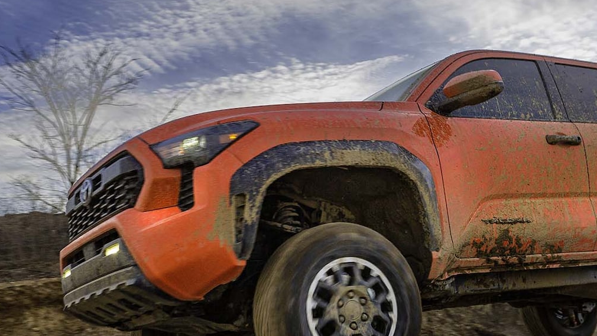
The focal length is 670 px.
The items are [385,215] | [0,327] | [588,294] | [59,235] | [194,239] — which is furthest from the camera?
[59,235]

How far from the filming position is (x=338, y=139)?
341 cm

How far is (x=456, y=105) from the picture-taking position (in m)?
3.75

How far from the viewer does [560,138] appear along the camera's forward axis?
13.5 ft

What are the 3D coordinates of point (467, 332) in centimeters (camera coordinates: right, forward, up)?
(264, 1019, -257)

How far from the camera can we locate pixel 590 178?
4.16m

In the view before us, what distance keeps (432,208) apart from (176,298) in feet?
4.58

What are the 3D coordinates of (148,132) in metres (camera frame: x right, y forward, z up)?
(-0.75, 3.47, 0.17)

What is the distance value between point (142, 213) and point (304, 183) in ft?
2.96

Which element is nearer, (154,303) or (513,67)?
(154,303)

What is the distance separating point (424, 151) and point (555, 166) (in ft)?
3.25

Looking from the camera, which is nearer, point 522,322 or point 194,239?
point 194,239

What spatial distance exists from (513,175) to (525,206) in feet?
0.65

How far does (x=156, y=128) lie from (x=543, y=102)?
248cm

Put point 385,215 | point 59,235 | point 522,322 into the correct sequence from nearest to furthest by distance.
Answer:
point 385,215
point 522,322
point 59,235

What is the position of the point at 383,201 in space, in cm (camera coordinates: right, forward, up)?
(49, 379, -19)

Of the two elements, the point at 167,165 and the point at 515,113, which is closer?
the point at 167,165

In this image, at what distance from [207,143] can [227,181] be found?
0.22m

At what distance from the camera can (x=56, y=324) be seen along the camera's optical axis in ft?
30.7

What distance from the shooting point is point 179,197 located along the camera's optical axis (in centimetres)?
316

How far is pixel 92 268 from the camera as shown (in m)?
3.36

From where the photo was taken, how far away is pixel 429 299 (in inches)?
151

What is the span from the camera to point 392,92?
4325mm
